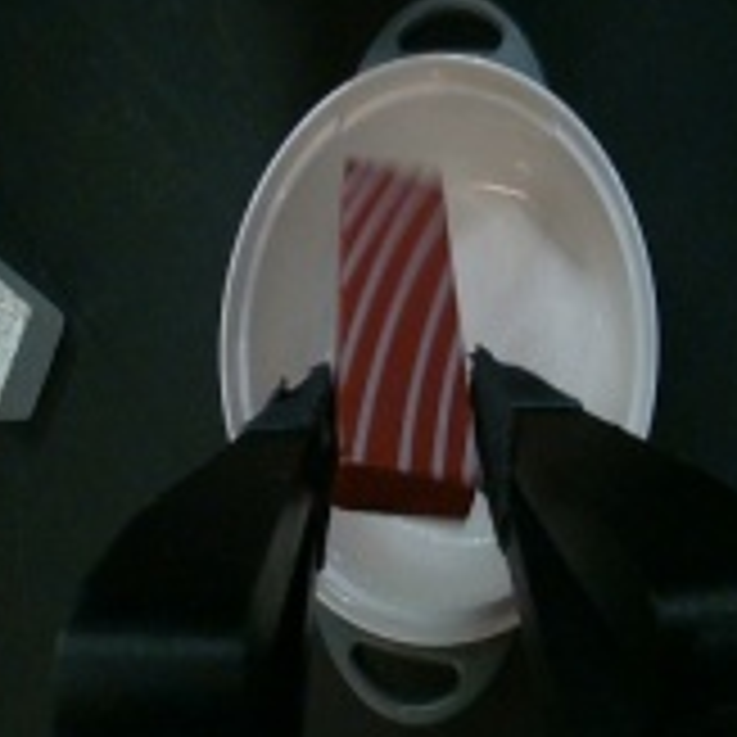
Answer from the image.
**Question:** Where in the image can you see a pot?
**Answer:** <581, 300>

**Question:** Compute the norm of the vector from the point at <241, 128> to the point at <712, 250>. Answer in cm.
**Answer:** approx. 15.3 cm

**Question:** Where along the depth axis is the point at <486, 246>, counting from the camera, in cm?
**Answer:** approx. 21.2 cm

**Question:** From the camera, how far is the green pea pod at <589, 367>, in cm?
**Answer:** green pea pod not visible

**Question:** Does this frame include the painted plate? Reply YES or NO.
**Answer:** NO

